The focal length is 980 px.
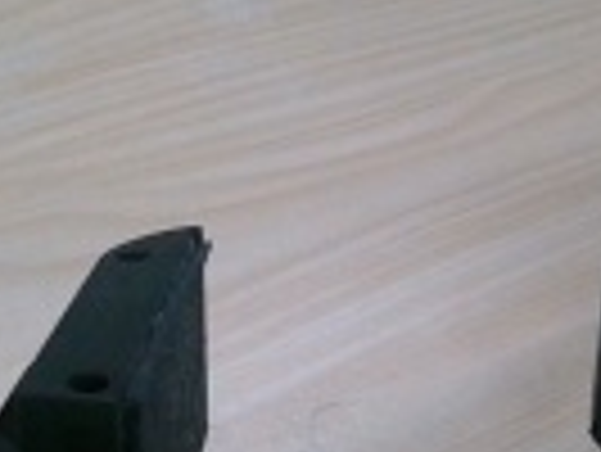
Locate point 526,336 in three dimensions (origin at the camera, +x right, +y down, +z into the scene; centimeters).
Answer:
(6.5, 3.2, 27.6)

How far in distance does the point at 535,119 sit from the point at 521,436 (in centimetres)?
13.6

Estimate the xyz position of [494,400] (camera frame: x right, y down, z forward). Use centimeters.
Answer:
(5.2, 4.7, 25.8)

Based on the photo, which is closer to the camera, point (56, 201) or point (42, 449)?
point (42, 449)

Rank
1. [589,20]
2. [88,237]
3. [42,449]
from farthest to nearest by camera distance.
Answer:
[589,20]
[88,237]
[42,449]

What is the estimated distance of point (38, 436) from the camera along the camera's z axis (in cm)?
7.9

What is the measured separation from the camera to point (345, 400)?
249mm

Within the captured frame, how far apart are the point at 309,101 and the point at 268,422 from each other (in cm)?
12.8

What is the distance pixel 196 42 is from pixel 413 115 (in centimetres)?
7.8

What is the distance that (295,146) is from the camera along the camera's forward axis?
315 millimetres

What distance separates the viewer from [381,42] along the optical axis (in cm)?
36.3

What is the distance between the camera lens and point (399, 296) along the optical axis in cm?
27.8

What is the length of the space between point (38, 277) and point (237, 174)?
0.07 meters

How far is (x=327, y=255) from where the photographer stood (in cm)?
28.4

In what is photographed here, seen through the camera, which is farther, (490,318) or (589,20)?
(589,20)

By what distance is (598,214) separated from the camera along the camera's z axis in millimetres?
318

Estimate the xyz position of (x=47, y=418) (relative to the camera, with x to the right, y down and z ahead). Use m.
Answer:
(-0.020, 0.016, 0.079)

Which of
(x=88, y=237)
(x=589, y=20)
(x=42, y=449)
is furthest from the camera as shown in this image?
(x=589, y=20)

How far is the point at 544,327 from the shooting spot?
0.28 m

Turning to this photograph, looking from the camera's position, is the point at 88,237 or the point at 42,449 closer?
the point at 42,449

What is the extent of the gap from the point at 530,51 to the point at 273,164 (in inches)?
5.04

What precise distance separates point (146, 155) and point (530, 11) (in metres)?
0.18

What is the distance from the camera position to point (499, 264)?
0.29 meters
